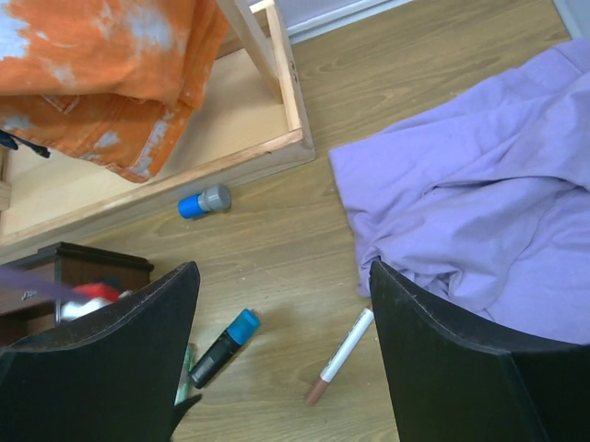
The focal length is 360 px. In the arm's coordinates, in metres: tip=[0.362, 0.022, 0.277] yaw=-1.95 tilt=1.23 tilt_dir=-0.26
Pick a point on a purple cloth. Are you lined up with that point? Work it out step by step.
Purple cloth: at (467, 195)
Where the gripper would land if lowered vertically: (371, 319)
Offset right in the image ~ 0.105 m
Offset up in the image ~ 0.101 m
Image right, in the arm's axes = (cos(yaw), sin(yaw)) = (cos(-1.95), sin(-1.95)) = (-0.370, -0.929)
Image up, in the arm's axes = (-sin(yaw), cos(yaw)) = (0.929, -0.370)
Move = offset right * image right + offset up * image up = 0.105 * (-0.370, -0.929) + 0.101 * (0.929, -0.370) = (0.055, -0.135) m
New position = tip + move = (0.362, 0.022) + (0.055, -0.135) = (0.417, -0.113) m
Length of the move = sqrt(0.055**2 + (-0.135)**2) = 0.146 m
Lined up (within 0.02 m)? 0.146 >= 0.02, so no
